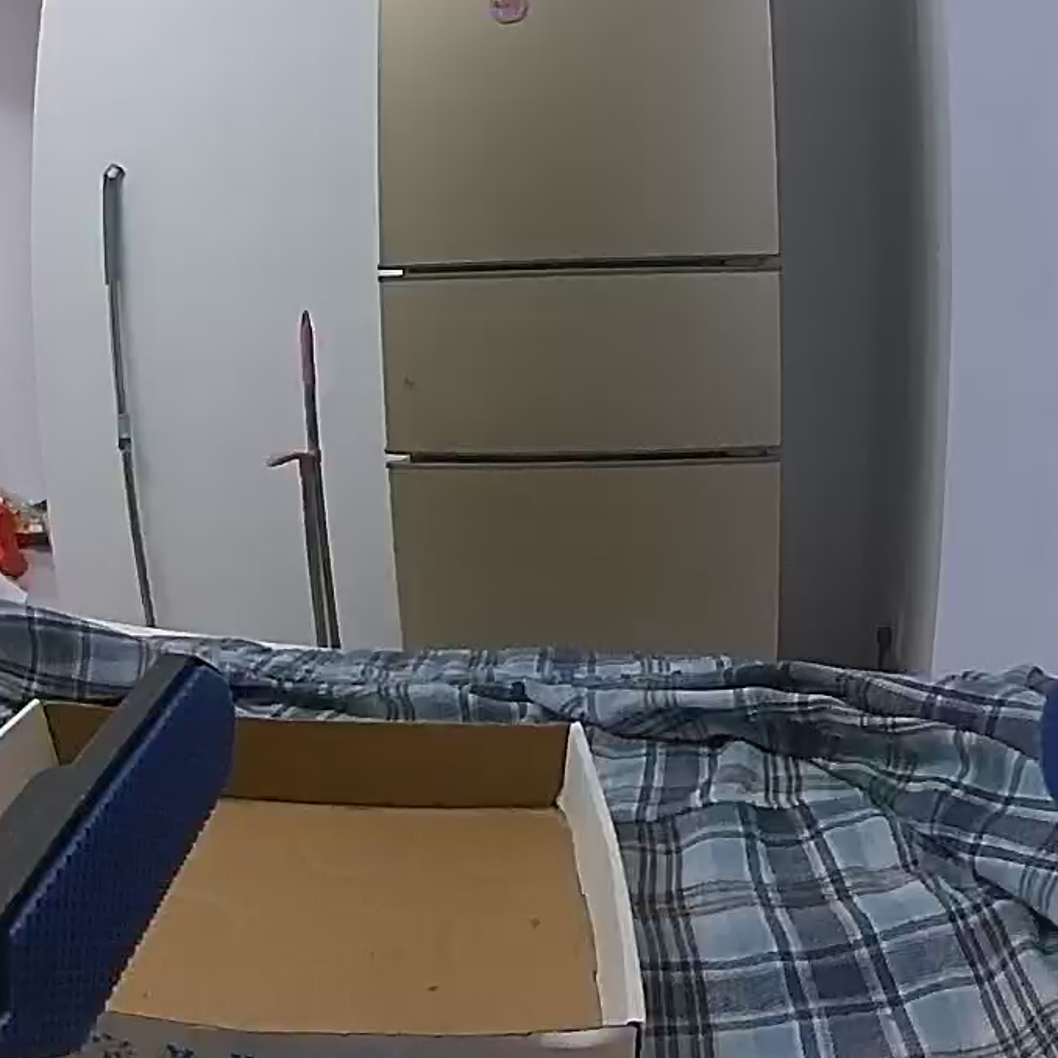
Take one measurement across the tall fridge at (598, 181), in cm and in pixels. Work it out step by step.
Physical span ≈ 51.9 cm
Edge pixels: (381, 181), (774, 181)
Span in the image = 774 − 381 = 393 px
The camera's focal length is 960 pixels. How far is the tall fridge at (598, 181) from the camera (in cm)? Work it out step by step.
Depth = focal length × physical span / span in the image = 960 × 51.9 / 393 = 126.8 cm
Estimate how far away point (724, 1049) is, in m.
0.234
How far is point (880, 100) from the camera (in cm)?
163.6
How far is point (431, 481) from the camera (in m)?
1.270
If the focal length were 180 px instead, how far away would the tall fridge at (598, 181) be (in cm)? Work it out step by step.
Depth = focal length × physical span / span in the image = 180 × 51.9 / 393 = 23.8 cm
